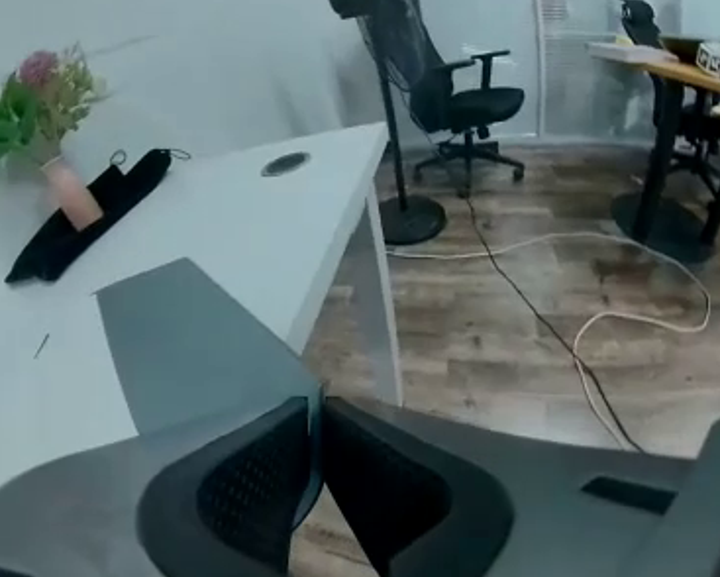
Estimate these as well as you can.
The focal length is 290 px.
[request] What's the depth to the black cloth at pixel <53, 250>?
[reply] 11.0 inches
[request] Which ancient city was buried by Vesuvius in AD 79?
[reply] Pompeii
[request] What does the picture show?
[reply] A gripper is beside a white desk holding flowers and a black fabric item, with office chairs and loose cables on a wood-look floor beyond.
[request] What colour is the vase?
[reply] Pink
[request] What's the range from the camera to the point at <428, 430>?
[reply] 3.4 inches
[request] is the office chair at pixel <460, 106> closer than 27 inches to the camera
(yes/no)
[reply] no
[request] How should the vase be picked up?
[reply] Gently, around its body, keeping it upright
